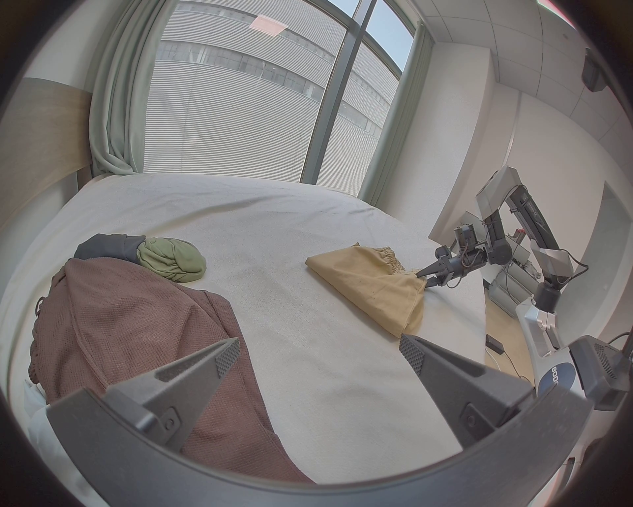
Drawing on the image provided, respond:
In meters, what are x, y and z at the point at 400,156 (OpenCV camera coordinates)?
(1.028, -1.190, 1.802)

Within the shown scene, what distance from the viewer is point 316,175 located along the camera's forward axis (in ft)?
4.827

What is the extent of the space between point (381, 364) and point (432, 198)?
2076 mm

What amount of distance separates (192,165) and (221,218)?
0.861 m

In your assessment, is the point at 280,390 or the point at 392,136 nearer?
the point at 280,390

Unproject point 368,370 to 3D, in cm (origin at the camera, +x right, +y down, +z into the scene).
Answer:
(7.5, 16.9, 21.3)

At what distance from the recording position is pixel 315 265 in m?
0.361

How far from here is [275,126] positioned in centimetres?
110.8

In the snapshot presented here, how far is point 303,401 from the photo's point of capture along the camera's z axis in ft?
0.522

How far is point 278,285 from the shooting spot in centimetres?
31.2

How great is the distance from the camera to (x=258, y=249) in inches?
15.14

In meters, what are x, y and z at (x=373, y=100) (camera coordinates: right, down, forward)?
(0.579, -1.562, 1.322)

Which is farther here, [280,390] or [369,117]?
[369,117]

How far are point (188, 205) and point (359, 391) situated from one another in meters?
0.638

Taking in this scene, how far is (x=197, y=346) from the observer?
0.495ft

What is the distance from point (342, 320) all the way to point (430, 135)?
2305mm

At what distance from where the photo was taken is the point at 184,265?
0.793ft

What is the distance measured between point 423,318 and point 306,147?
1.547 metres

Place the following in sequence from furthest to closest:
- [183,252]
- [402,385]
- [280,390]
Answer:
[183,252], [402,385], [280,390]

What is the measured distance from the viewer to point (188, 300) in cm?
18.5

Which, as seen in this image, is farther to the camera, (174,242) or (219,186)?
(219,186)

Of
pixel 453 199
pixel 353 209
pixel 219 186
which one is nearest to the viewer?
pixel 219 186

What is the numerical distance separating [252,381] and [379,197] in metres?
2.229
